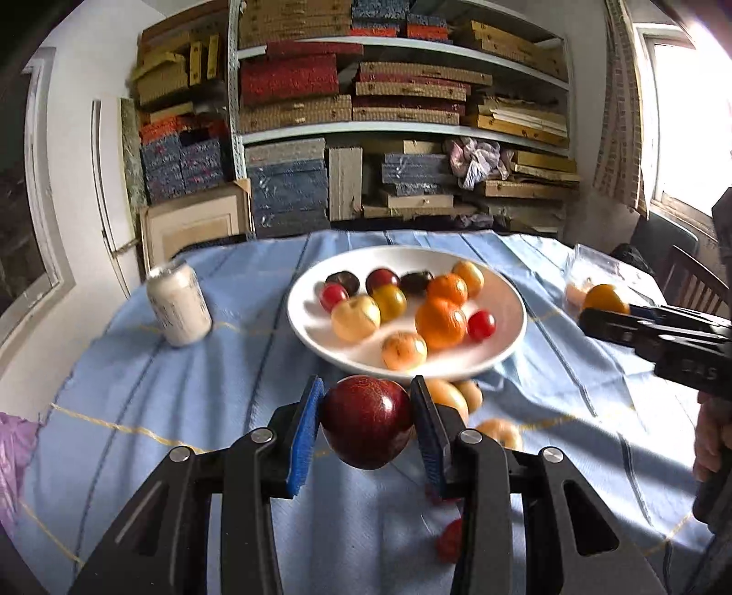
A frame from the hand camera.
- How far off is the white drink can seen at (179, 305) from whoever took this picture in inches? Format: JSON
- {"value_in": 10.1}
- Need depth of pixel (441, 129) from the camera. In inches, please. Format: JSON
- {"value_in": 45.3}
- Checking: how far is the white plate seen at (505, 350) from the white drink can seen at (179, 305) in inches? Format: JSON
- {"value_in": 12.9}
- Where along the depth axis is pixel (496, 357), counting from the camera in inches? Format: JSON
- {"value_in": 8.3}
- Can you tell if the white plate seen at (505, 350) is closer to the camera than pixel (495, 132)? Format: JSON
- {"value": true}
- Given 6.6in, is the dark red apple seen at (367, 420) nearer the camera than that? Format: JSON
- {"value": true}
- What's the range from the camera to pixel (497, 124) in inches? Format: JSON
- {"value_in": 42.8}
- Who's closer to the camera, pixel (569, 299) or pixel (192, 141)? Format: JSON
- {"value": "pixel (569, 299)"}
